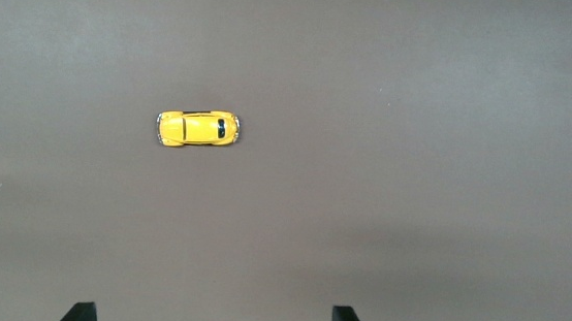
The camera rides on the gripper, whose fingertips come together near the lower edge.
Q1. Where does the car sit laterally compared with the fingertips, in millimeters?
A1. Looks like 36 mm to the left.

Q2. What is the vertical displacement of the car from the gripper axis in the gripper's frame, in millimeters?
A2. You need 73 mm up.

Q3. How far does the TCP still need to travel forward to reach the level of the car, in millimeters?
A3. 377 mm along the approach axis.

